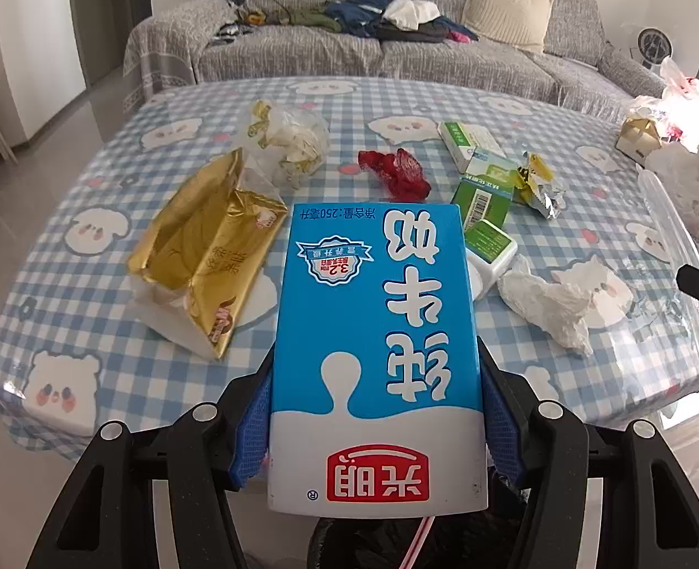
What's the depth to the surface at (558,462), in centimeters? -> 5.5 cm
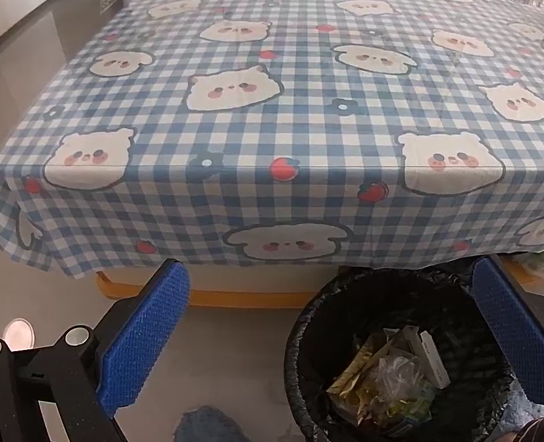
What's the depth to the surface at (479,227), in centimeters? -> 34.1 cm
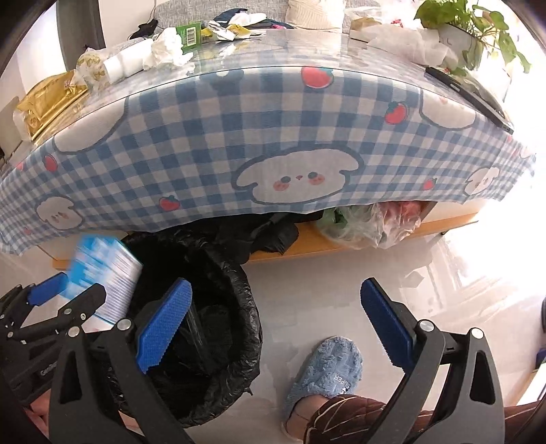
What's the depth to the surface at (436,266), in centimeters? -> 54.4 cm
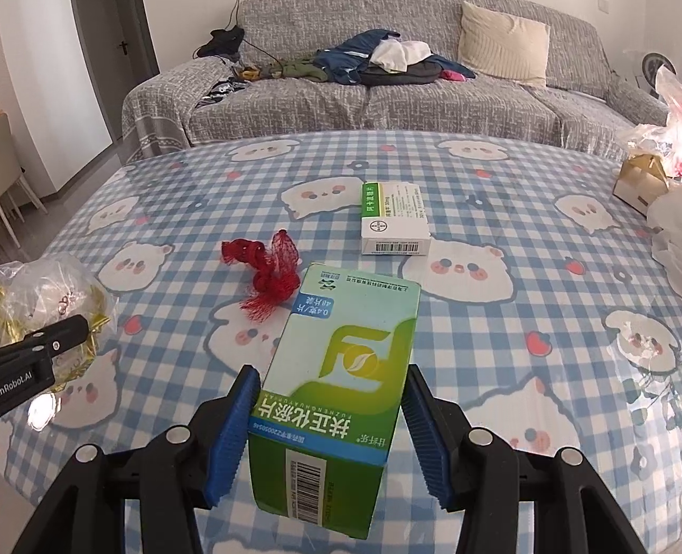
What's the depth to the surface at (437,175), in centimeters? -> 39.4 cm
